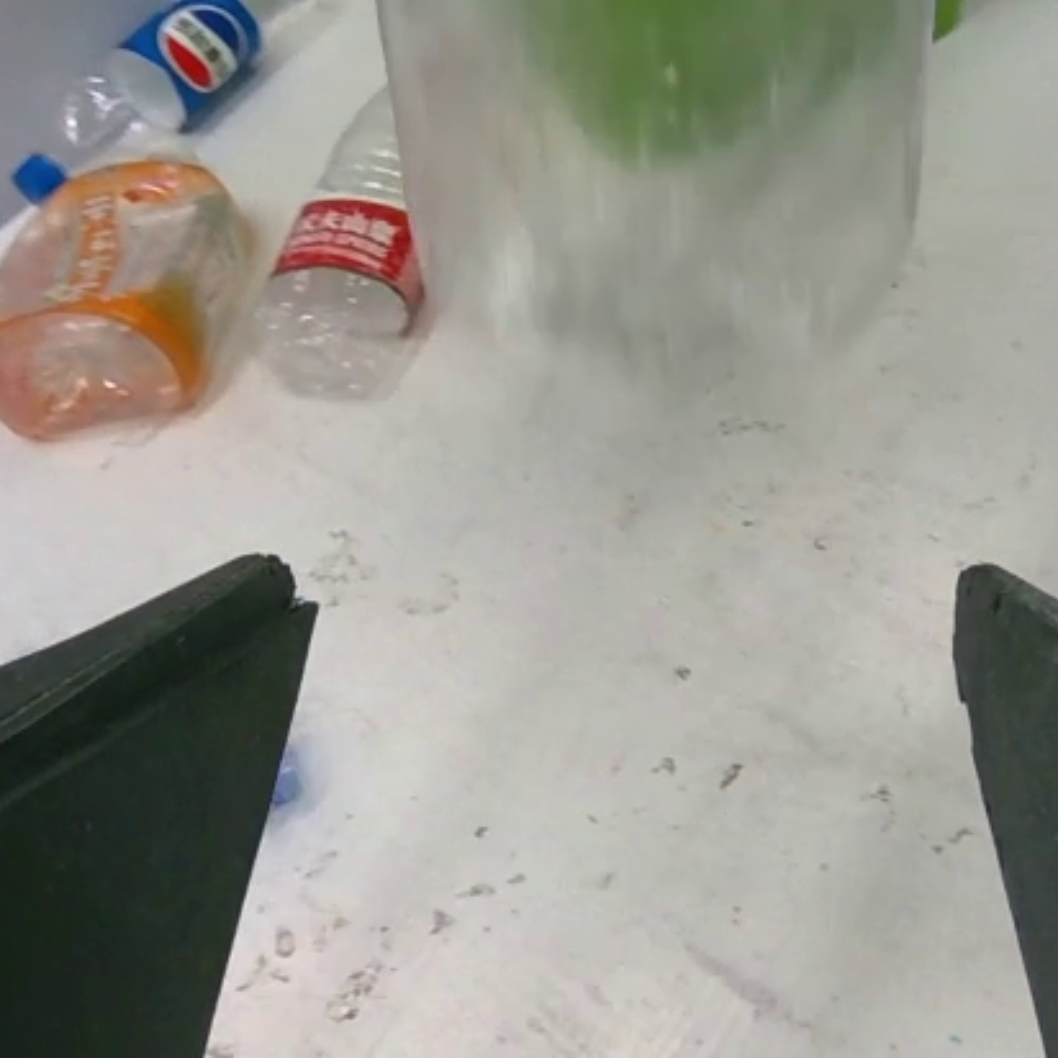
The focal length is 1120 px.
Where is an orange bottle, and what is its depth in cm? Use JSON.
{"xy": [109, 301], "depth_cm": 50.2}
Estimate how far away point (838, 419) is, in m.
0.49
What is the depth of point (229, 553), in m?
0.49
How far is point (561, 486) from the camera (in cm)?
48.8
